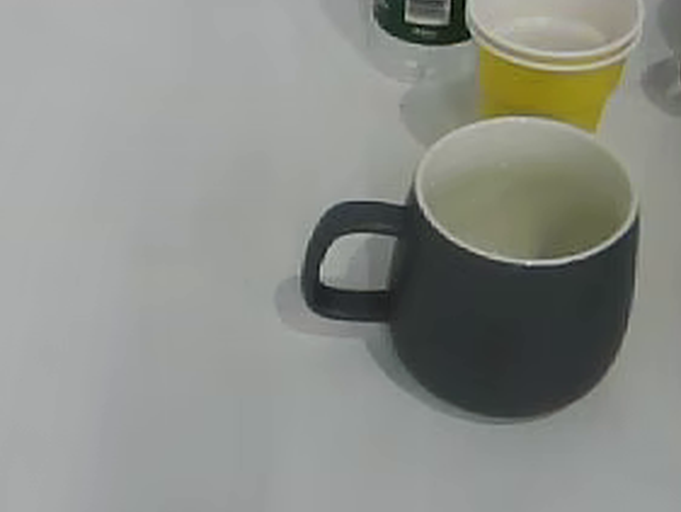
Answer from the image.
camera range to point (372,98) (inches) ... 23.2
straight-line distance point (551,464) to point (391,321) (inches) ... 3.1
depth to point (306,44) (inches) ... 24.5
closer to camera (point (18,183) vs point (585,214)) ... point (585,214)
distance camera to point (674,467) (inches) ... 17.0
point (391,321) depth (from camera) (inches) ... 17.8
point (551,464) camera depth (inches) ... 16.9
